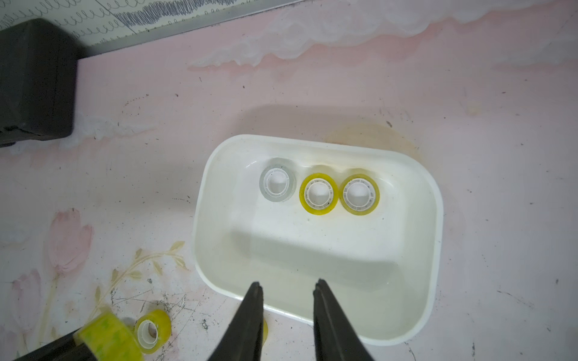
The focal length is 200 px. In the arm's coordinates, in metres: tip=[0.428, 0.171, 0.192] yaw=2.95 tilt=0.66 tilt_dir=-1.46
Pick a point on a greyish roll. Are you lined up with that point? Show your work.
Greyish roll: pixel (263, 187)
Where the gripper would land if it went straight down: (316, 242)
Error right in the image ≈ -0.072 m
Error up in the image ≈ 0.067 m
Image right, in the arm's axes = (cos(yaw), sin(yaw)) = (cos(2.95), sin(2.95)) = (-0.982, 0.190)
Image up, in the arm's axes = (-sin(yaw), cos(yaw)) = (-0.190, -0.982)
Move = error right × image right + error up × image up = -0.072 × (-0.982, 0.190) + 0.067 × (-0.190, -0.982) = (0.058, -0.079) m
Goal = tip + move = (0.428, 0.171) + (0.058, -0.079) = (0.486, 0.092) m
Length of the move = √(0.058² + (-0.079)²) = 0.098 m
Lined up (within 0.02 m)? 0.098 ≥ 0.02, so no
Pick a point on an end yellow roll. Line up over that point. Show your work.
End yellow roll: pixel (375, 194)
Where the gripper would land if it went straight down: (316, 242)
Error right in the image ≈ 0.073 m
Error up in the image ≈ 0.057 m
Image right, in the arm's axes = (cos(yaw), sin(yaw)) = (cos(2.95), sin(2.95)) = (-0.982, 0.190)
Image up, in the arm's axes = (-sin(yaw), cos(yaw)) = (-0.190, -0.982)
Move = error right × image right + error up × image up = 0.073 × (-0.982, 0.190) + 0.057 × (-0.190, -0.982) = (-0.083, -0.042) m
Goal = tip + move = (0.428, 0.171) + (-0.083, -0.042) = (0.345, 0.129) m
Length of the move = √((-0.083)² + (-0.042)²) = 0.093 m
Lined up before the move (within 0.02 m)? 0.093 ≥ 0.02, so no
